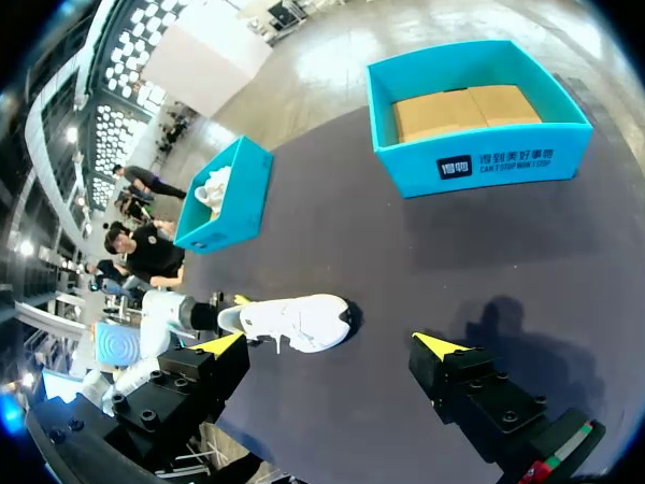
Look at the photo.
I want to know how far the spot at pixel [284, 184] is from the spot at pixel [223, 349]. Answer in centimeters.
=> 59.1
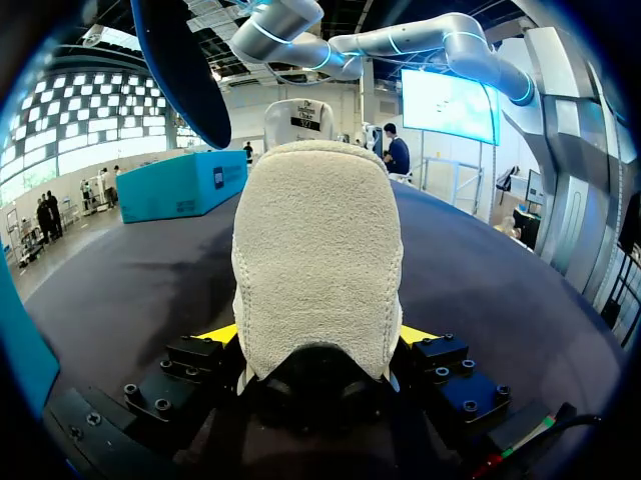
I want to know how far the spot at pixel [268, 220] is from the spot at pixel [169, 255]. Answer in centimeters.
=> 26.6
